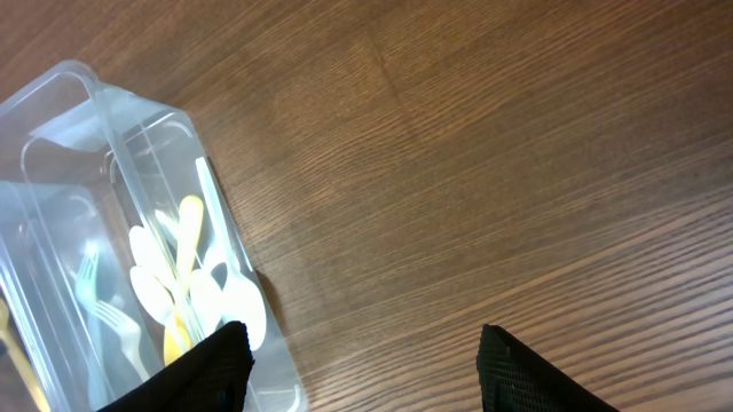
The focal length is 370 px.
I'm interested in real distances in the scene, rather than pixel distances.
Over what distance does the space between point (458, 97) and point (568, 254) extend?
0.442ft

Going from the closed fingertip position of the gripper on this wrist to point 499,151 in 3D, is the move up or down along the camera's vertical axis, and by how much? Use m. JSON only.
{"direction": "up", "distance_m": 0.073}

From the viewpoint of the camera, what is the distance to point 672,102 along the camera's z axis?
236 mm

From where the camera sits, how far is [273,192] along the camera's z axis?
12.18 inches

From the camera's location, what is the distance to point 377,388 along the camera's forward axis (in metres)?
0.298

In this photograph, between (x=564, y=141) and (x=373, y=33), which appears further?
(x=373, y=33)

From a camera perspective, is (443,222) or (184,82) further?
(184,82)

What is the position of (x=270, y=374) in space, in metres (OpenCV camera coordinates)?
(-0.079, 0.145, 0.316)

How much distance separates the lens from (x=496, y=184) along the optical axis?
0.872 feet

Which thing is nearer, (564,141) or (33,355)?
(564,141)

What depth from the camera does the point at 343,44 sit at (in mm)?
287

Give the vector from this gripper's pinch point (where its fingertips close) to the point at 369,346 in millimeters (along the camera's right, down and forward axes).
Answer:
(5, 78, 202)

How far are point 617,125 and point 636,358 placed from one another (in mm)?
159

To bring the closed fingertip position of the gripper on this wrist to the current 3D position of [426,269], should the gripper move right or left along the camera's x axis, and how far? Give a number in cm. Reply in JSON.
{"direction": "right", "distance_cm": 4.8}

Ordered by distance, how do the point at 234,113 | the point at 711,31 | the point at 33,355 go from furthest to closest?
1. the point at 33,355
2. the point at 234,113
3. the point at 711,31

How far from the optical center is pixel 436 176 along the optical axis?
276mm

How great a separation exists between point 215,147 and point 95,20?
0.175m

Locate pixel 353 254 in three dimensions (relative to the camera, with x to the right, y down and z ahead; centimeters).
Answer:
(-0.8, 3.9, 29.6)

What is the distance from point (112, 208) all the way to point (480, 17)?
0.360 meters

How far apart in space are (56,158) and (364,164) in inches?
10.47

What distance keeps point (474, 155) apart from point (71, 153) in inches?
13.49

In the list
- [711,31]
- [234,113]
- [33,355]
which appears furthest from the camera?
[33,355]

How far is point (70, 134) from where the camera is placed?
11.93 inches

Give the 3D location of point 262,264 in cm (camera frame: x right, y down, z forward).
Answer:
(-8.5, 5.1, 31.6)

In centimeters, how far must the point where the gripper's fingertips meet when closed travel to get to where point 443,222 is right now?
19.3

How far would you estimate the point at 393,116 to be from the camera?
0.281 m

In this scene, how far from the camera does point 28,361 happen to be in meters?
0.392
